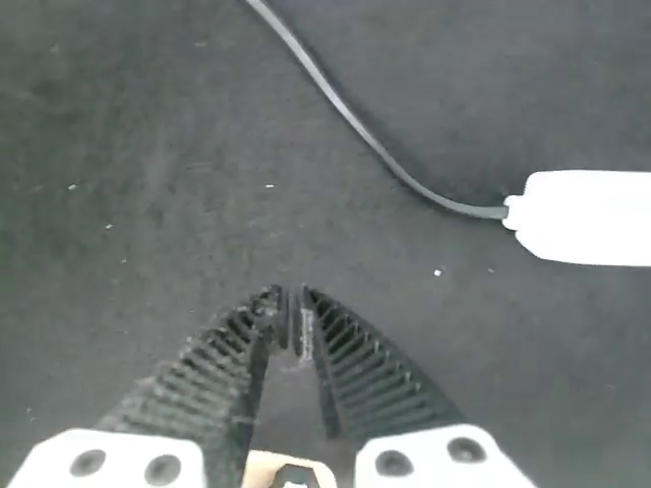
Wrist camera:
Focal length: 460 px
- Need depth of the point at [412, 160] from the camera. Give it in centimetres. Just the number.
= 16.6
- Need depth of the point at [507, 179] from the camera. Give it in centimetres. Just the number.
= 16.8
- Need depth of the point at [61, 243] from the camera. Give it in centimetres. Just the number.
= 18.1
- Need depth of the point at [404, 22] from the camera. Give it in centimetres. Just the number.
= 15.2
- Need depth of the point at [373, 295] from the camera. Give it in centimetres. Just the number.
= 18.5
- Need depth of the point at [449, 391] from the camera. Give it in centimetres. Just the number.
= 19.9
